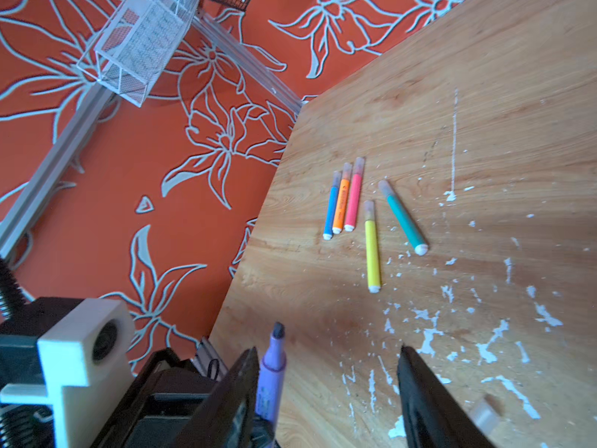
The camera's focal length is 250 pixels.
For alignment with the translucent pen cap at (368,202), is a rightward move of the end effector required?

Yes

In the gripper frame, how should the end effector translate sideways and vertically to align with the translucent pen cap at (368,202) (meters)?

0.07 right and 0.07 down

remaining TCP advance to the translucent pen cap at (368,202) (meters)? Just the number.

0.30

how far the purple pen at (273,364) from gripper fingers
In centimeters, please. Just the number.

6

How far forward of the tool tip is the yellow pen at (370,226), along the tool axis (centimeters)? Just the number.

26

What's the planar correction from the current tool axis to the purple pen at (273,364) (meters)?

0.03 left and 0.04 down

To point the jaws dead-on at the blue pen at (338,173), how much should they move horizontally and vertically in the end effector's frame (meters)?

0.02 right and 0.06 down

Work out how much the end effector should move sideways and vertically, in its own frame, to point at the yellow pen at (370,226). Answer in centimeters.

7 right and 9 down

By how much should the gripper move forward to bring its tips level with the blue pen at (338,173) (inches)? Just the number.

16

